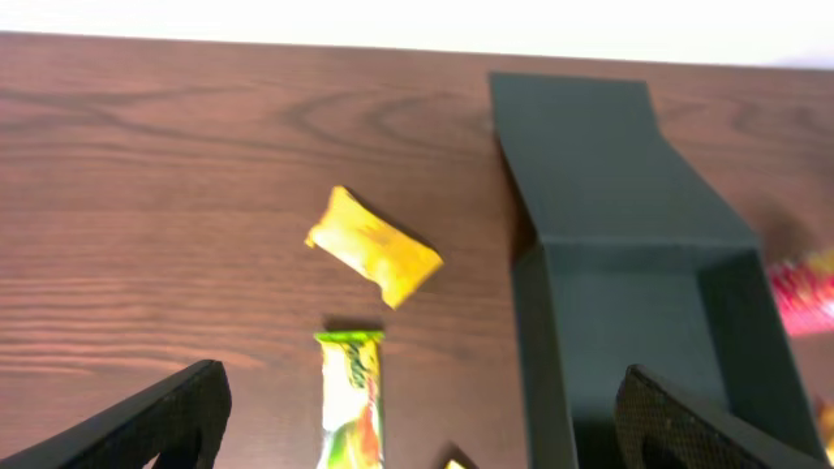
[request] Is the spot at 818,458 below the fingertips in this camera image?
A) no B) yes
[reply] B
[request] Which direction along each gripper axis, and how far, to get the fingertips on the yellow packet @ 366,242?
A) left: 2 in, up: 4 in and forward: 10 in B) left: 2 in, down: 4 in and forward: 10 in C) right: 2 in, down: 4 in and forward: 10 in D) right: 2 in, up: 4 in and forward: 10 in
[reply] B
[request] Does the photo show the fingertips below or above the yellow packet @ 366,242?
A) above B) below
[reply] B
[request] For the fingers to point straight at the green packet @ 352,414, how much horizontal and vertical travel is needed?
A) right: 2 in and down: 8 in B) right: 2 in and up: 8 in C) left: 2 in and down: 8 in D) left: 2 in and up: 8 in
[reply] C
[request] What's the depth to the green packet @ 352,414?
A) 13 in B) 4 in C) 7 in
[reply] A
